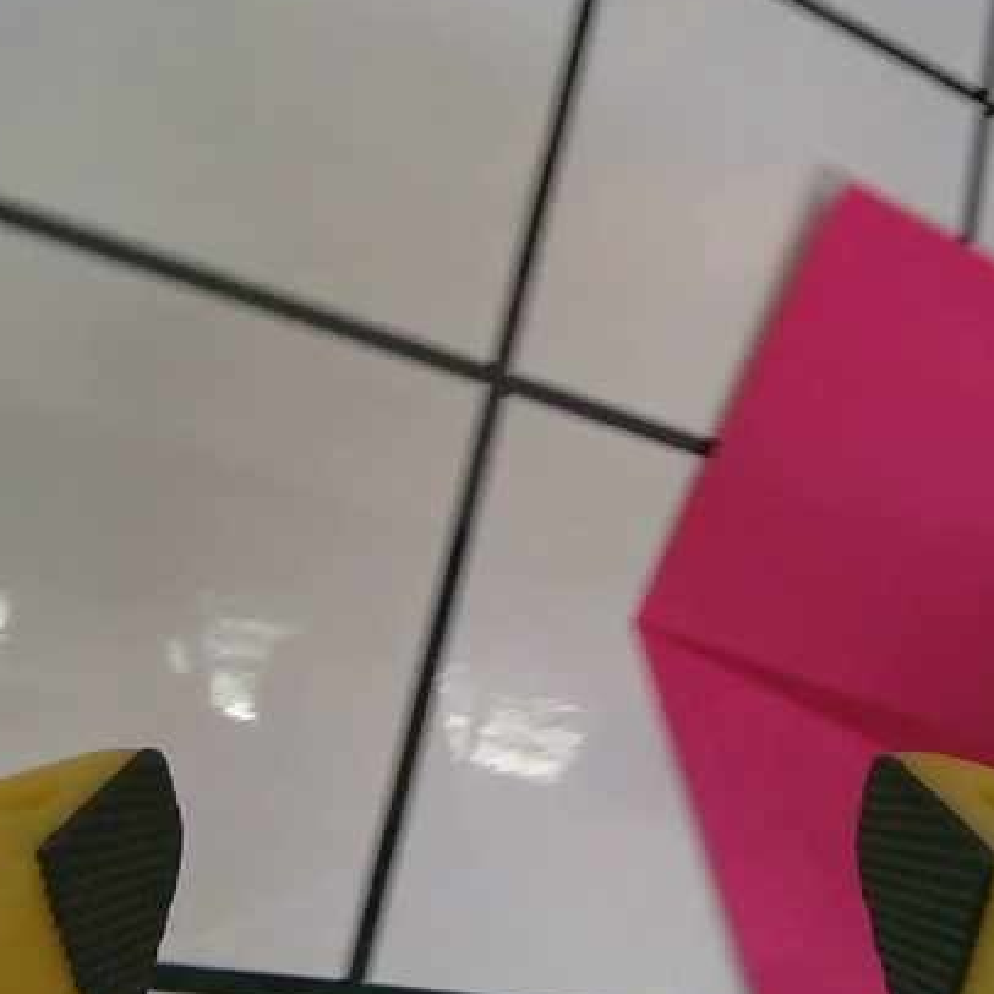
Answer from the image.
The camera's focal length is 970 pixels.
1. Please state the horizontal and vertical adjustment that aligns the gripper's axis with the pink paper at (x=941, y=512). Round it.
right: 0.09 m / down: 0.03 m
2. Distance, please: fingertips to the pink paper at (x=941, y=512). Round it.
0.14 m
